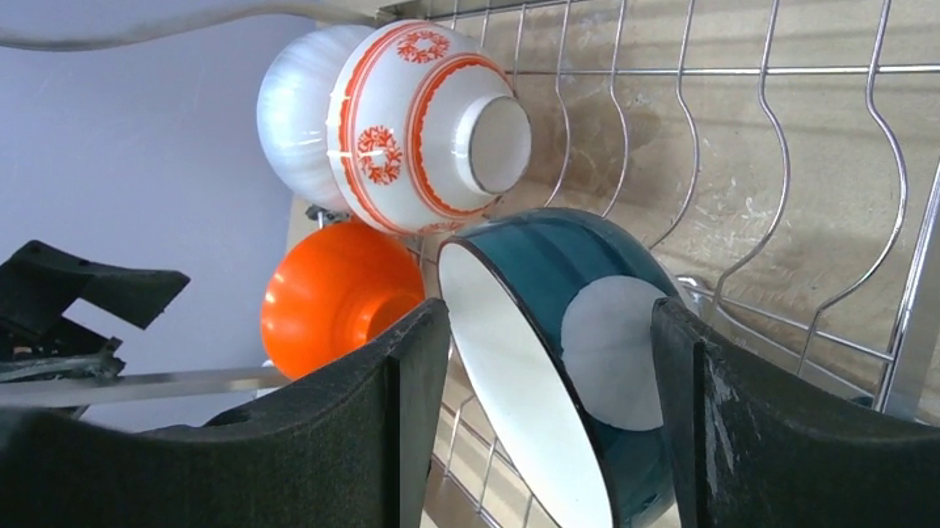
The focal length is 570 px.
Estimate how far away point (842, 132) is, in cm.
22.9
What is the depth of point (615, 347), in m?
0.14
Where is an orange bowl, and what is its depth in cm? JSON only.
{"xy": [346, 286], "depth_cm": 35.7}
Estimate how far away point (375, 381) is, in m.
0.09
